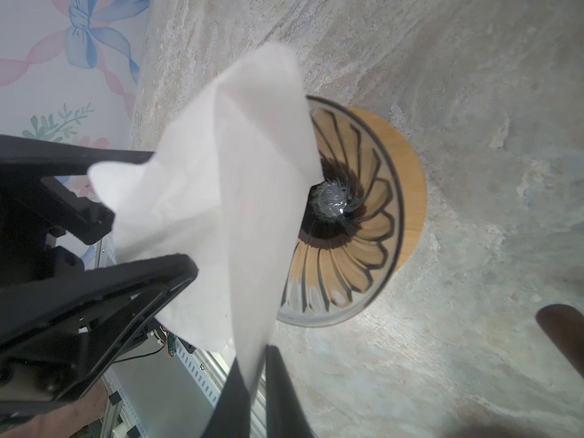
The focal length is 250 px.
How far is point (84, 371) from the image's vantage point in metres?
0.088

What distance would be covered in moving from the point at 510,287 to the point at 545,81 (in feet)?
0.478

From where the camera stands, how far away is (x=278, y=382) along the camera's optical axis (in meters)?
0.072

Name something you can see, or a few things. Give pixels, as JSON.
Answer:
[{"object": "filter", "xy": [229, 190]}, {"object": "clear ribbed glass dripper", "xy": [354, 234]}]

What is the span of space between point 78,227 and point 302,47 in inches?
10.64

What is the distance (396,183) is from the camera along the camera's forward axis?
10.2cm

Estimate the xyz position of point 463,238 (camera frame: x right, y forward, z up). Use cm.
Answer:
(14.6, 23.7, -1.6)

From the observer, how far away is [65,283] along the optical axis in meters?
0.068

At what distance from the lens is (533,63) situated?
20.3 centimetres

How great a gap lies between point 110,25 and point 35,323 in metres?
0.556

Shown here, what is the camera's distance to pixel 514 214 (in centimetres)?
21.9

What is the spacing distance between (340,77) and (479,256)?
7.90 inches

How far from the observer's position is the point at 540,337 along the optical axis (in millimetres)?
224

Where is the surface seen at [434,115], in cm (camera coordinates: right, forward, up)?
(12.1, 23.2, 8.4)

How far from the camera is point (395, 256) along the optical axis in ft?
0.351

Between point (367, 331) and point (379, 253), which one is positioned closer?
point (379, 253)

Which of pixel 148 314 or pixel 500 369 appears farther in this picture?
pixel 500 369

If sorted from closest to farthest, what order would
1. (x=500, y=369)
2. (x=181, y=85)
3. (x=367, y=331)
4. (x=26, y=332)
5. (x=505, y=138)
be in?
1. (x=26, y=332)
2. (x=505, y=138)
3. (x=500, y=369)
4. (x=367, y=331)
5. (x=181, y=85)
